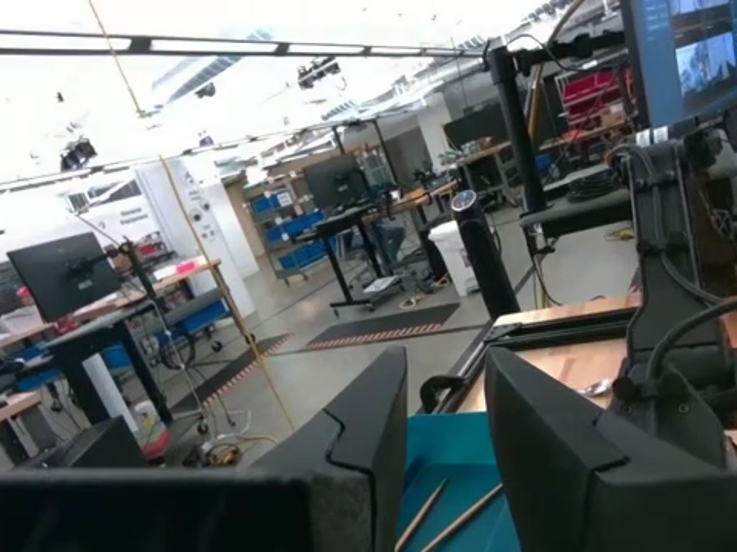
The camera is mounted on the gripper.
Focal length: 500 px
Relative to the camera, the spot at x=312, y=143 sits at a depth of 6.02m.
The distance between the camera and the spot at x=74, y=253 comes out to 3.11m.
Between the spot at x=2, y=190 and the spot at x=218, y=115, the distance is 2.21m.
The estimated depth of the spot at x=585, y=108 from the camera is 5.03m.
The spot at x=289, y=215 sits 6.12m from the camera.
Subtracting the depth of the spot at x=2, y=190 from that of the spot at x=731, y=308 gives -4.65m.
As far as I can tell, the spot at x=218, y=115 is 5.77m from the camera.
